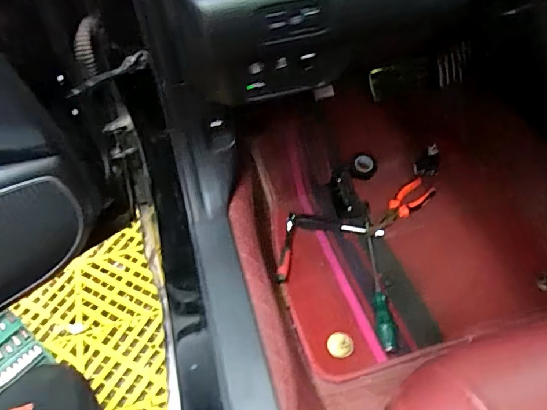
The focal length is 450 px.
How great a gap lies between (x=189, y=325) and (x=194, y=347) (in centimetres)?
5.6

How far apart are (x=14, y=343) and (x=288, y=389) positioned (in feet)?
2.45

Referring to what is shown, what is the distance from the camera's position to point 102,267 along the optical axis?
3.847 feet

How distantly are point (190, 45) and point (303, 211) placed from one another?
0.39 metres

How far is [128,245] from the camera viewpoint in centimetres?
121.7

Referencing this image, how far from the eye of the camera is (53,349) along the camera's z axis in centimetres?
102.5

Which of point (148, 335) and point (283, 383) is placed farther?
point (148, 335)

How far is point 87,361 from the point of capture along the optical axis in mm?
1009

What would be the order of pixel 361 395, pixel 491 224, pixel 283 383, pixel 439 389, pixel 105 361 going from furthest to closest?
1. pixel 105 361
2. pixel 491 224
3. pixel 361 395
4. pixel 283 383
5. pixel 439 389

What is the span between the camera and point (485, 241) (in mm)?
807

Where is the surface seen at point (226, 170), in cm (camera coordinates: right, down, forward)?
(-8.0, -5.8, 76.4)

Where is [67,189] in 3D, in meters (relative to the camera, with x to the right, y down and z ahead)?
(-0.273, -0.021, 0.598)

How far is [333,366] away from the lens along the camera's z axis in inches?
27.58

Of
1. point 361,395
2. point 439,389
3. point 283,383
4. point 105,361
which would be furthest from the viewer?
point 105,361

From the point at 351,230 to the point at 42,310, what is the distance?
769mm

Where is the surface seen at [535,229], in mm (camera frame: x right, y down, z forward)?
(452, 43, 780)

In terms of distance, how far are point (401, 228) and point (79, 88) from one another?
600mm

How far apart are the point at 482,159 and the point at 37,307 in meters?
1.05

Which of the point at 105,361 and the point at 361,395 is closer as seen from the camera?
the point at 361,395

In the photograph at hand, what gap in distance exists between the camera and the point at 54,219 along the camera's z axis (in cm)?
60.5

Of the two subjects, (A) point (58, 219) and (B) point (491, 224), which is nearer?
(A) point (58, 219)

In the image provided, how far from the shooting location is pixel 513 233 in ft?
2.60

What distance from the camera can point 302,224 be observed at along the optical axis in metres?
0.88
